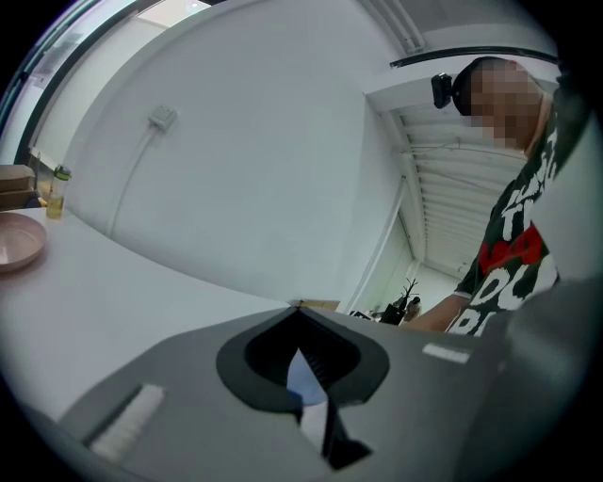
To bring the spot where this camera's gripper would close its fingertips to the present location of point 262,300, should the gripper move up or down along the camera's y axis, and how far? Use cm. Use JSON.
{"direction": "down", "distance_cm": 22.6}

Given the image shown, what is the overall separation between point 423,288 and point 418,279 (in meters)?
0.306

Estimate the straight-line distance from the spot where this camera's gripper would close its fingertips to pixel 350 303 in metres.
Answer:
1.551

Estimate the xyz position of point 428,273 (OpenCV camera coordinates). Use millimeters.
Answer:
(3806, 1040, 3240)

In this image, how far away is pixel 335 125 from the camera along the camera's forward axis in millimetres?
741

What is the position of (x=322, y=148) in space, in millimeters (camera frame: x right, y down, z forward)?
(143, -523, 739)

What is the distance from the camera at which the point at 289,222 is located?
75.7 cm

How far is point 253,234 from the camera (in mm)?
663

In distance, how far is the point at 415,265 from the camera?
134.80 inches

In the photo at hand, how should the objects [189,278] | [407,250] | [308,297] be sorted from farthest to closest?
[407,250] → [308,297] → [189,278]

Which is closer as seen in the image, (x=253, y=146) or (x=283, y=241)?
(x=253, y=146)

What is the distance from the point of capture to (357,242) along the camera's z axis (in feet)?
3.867

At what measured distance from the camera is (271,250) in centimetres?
74.0

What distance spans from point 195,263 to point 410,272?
479.1 centimetres

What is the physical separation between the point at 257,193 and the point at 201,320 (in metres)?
0.536

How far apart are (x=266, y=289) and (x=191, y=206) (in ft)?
1.856

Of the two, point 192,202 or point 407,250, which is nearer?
point 192,202

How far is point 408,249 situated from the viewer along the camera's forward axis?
2797 mm

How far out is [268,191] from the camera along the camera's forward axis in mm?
645

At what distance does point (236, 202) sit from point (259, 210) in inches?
4.49

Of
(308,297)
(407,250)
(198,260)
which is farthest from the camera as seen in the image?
(407,250)

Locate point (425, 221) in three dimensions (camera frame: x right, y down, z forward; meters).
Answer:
(2.443, -0.315, 2.185)

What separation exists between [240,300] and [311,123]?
933mm

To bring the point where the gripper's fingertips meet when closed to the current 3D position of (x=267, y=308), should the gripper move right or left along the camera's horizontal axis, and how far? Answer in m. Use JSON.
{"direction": "left", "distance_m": 0.136}

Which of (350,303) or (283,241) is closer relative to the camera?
(283,241)

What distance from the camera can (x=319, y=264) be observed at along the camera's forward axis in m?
0.974

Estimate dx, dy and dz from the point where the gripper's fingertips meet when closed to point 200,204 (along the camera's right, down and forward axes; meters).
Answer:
(-0.402, -0.188, 0.390)
